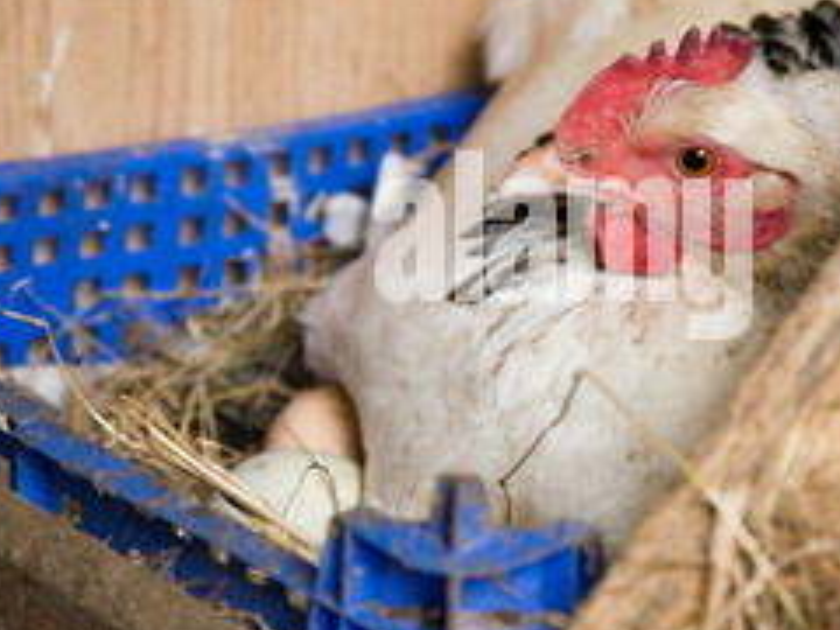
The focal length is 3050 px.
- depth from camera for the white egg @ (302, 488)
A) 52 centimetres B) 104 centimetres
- B)
